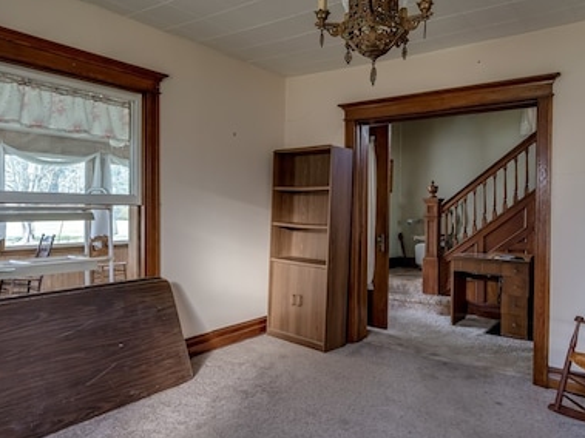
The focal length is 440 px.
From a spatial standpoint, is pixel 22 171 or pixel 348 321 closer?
pixel 22 171

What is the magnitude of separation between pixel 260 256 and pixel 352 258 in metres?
0.90

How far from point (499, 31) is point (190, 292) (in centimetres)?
313

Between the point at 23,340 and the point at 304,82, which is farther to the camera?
the point at 304,82

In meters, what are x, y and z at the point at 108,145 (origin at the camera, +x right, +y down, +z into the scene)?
(-1.33, -0.53, 3.25)

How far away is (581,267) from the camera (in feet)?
9.97

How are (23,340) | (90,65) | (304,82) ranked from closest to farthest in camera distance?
(23,340)
(90,65)
(304,82)

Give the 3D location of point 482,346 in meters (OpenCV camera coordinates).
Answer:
(1.76, 1.18, 4.09)

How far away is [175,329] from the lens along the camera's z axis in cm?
322

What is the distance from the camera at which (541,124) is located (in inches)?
125

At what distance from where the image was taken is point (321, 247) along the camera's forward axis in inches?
167

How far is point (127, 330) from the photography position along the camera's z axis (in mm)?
2946

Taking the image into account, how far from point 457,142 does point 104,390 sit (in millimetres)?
6258

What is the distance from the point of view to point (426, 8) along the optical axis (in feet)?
5.25

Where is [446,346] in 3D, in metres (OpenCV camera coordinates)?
(1.42, 1.17, 4.06)

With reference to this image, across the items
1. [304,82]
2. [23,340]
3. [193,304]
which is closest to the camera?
[23,340]

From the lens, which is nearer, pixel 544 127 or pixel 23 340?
pixel 23 340

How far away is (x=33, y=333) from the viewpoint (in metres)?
2.52

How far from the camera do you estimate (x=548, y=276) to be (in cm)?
314

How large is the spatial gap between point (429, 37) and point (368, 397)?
2.69 meters

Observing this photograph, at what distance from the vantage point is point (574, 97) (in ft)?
9.99

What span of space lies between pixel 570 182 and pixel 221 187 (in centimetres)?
272

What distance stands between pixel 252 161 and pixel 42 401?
255 cm
